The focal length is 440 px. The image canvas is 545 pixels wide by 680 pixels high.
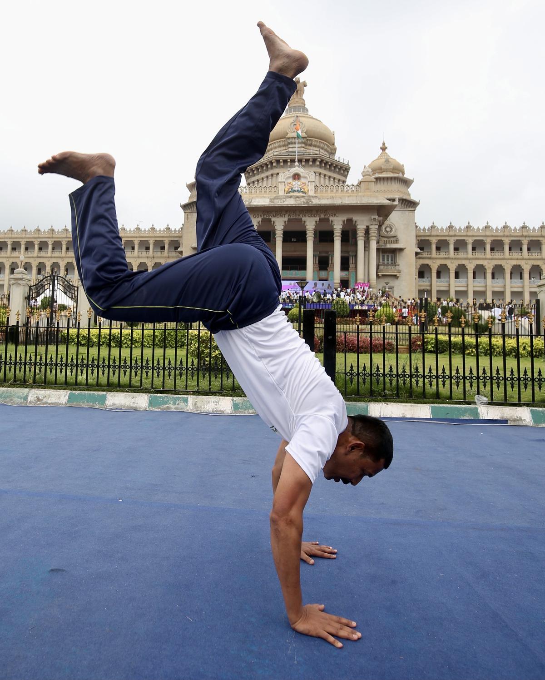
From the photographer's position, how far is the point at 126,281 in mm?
1558

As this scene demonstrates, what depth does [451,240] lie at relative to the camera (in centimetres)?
4400

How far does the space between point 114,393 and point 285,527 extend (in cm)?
468

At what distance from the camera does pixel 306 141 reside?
122 feet

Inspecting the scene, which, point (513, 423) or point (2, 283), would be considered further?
point (2, 283)

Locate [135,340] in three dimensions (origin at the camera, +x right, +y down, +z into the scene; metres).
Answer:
(-3.68, 0.01, 11.71)

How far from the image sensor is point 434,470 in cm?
303

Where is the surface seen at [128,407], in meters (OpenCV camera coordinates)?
(-1.76, 0.83, 5.32)

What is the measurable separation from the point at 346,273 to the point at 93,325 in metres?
22.0

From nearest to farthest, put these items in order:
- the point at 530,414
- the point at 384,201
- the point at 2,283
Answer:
the point at 530,414
the point at 384,201
the point at 2,283

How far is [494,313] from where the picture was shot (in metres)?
16.4

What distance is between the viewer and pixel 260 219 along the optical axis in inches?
1190

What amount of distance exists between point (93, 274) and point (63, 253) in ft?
177

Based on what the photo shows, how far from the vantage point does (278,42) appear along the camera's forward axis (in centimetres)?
172

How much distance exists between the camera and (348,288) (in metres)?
26.1

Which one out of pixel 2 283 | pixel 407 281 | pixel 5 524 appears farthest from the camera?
pixel 2 283

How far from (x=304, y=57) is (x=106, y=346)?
31.9ft

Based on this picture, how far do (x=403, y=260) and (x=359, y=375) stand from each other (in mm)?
32724

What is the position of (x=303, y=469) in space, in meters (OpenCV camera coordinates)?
(0.09, 0.38, 1.28)

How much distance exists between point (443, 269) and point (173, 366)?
4196 cm

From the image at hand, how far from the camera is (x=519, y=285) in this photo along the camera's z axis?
42719 millimetres

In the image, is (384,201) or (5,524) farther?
(384,201)

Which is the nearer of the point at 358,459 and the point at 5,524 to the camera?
the point at 358,459
